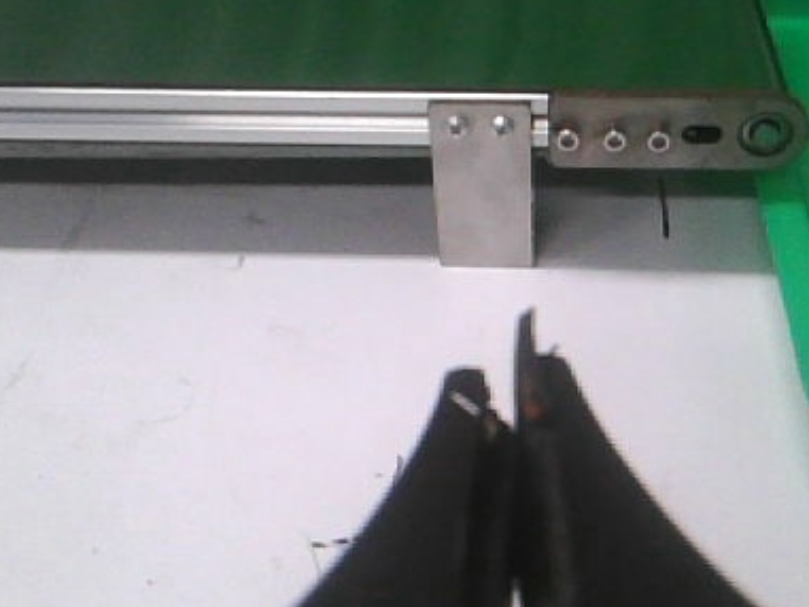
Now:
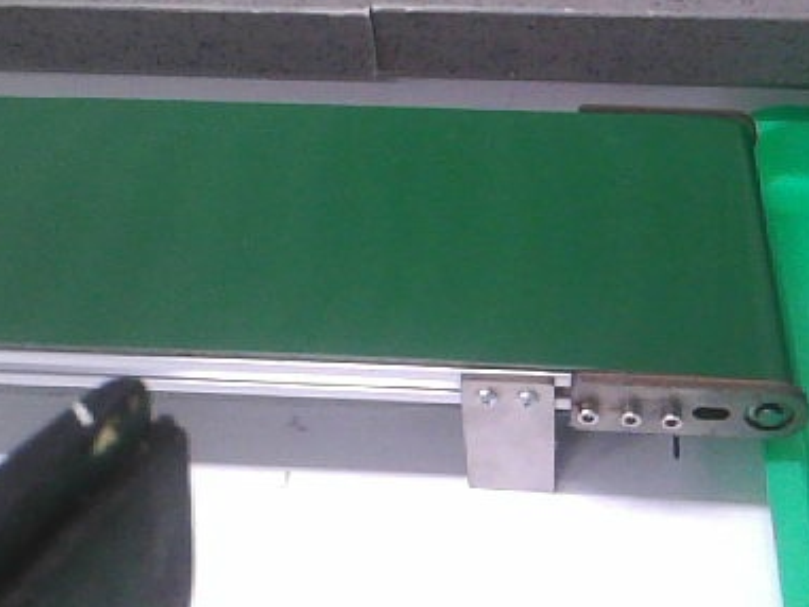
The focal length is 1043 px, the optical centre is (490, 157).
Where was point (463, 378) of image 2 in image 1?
[431, 104]
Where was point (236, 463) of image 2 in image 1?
[186, 251]
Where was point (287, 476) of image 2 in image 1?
[241, 260]
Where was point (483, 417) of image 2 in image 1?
[453, 156]
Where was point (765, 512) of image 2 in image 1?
[765, 273]
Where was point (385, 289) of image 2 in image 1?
[347, 39]
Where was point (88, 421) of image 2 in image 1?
on the gripper
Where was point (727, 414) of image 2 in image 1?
[719, 135]
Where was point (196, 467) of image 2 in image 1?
[142, 254]
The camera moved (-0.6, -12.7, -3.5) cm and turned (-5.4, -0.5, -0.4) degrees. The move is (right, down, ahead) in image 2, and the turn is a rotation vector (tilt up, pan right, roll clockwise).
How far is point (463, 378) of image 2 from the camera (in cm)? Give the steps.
In image 1: (431, 104)
Lens distortion: small
With the camera's turn undone = (431, 104) rotated by (5.4, 0.5, 0.4) degrees = (440, 4)
Disparity in y = 4 - 378 = -374 px
Pixels from centre = 4 - 157 = -153 px
Depth = (focal length * move down - pixels from centre * move ahead) / disparity = (1043 * (-12.7) - (-153) * (-3.5)) / (-374) = (-13246.1 - 535.5) / (-374) = -13781.6 / (-374) = 36.8 cm
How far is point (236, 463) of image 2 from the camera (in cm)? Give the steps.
In image 1: (186, 251)
Lens distortion: small
With the camera's turn undone = (186, 251) rotated by (5.4, 0.5, 0.4) degrees = (197, 150)
Disparity in y = 150 - 463 = -313 px
Pixels from centre = 150 - 157 = -7 px
Depth = (focal length * move down - pixels from centre * move ahead) / disparity = (1043 * (-12.7) - (-7) * (-3.5)) / (-313) = (-13246.1 - 24.5) / (-313) = -13270.6 / (-313) = 42.4 cm
